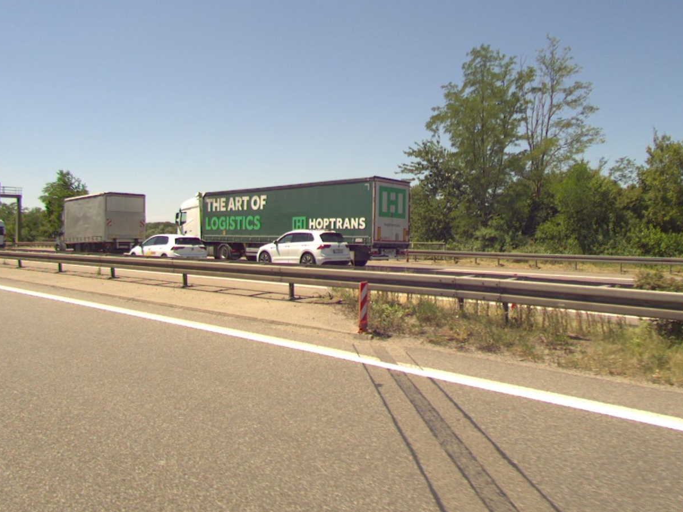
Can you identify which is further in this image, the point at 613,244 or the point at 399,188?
the point at 613,244

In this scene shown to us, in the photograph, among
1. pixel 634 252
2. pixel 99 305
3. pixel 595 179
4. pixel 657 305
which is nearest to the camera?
pixel 657 305

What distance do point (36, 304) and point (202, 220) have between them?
22.1 metres

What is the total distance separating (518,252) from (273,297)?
71.0 ft

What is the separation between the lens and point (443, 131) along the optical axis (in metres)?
32.6

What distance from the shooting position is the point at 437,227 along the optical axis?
24557 mm

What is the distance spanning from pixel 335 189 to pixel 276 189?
4.16 m

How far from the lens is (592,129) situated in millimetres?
32059

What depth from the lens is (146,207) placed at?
3390 centimetres

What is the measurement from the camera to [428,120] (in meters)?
33.9

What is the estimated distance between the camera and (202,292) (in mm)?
13091

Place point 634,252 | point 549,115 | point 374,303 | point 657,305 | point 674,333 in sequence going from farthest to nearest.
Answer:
1. point 549,115
2. point 634,252
3. point 374,303
4. point 674,333
5. point 657,305

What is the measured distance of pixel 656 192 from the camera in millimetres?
27816

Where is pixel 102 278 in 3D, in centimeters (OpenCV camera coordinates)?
(-720, 64, 1763)

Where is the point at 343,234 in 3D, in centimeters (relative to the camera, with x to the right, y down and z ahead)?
(9, -80, 2123)

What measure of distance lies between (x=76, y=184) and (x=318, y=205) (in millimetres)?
62200

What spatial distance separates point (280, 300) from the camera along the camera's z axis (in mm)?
11188

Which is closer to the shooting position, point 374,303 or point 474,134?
point 374,303

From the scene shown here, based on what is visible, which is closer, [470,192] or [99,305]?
[99,305]

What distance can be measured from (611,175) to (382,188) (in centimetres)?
1711

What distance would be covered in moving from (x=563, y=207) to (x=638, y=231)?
389cm

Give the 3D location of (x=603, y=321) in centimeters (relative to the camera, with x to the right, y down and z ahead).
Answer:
(398, 96, 840)

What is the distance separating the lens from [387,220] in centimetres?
2381
